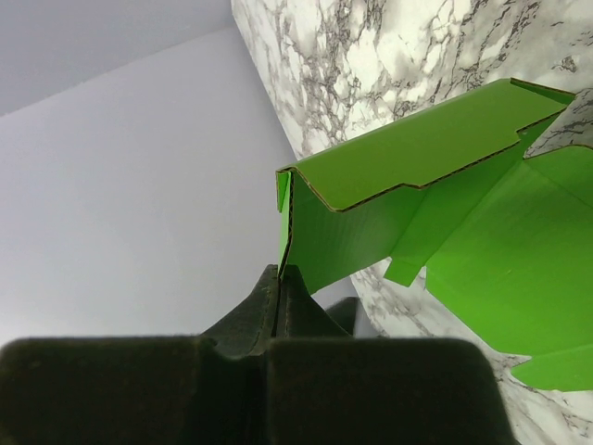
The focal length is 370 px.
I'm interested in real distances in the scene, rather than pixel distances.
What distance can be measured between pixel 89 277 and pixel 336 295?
0.503m

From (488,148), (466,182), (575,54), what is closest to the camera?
(488,148)

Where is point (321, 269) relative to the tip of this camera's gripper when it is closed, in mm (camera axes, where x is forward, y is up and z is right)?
(40, -4, 17)

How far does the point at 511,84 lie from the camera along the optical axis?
0.436ft

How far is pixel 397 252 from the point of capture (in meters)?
0.229

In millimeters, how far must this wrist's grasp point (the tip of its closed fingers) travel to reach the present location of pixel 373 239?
66

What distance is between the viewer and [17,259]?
70.7cm

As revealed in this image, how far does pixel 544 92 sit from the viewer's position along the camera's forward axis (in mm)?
126

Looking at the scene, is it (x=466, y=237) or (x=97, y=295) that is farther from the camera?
(x=97, y=295)

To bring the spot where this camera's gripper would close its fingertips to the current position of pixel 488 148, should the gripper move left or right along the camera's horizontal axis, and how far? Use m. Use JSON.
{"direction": "right", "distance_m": 0.066}

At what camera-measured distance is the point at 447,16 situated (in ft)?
0.613

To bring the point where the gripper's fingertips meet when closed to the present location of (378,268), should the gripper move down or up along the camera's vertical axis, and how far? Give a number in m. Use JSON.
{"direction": "down", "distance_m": 0.043}

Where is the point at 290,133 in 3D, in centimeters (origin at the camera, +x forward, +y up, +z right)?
(69.0, 17.3, -1.6)

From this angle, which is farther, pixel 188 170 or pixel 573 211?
pixel 188 170

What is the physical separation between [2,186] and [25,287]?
0.204m

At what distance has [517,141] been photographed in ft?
0.372

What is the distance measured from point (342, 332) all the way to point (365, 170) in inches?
2.13

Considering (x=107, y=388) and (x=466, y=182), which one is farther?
(x=466, y=182)

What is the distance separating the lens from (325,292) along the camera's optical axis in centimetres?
76.5

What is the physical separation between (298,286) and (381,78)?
22.0 cm

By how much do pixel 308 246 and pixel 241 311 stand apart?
0.072 meters

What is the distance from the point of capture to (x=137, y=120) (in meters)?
0.748

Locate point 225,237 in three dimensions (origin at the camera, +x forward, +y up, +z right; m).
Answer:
(0.757, -0.028, -0.152)

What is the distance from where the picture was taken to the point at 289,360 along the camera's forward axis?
3.3 cm

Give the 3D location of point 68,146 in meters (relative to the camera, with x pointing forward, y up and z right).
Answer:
(0.729, 0.157, -0.467)

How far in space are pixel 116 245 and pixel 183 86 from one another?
357 millimetres

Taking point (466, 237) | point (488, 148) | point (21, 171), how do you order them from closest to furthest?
point (488, 148), point (466, 237), point (21, 171)
